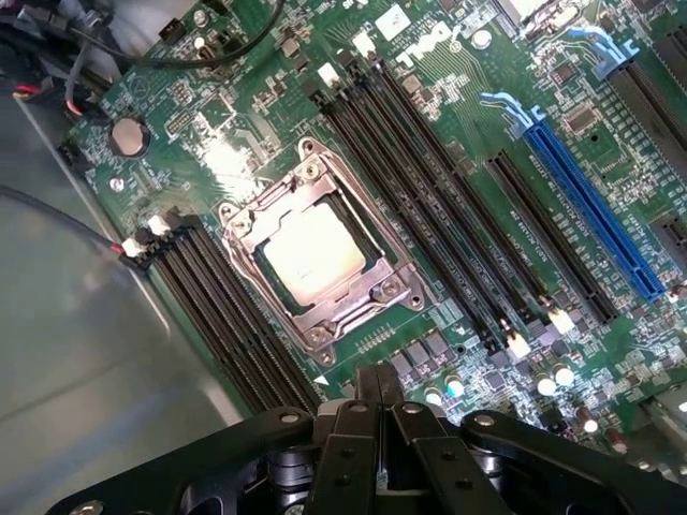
### Locate the metal-framed socket with one point.
(319, 249)

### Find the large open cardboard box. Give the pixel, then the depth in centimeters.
No large open cardboard box in this image.

### Let me know the depth of the motherboard at (461, 118). Report lengths in centimeters. Number only.
19.5

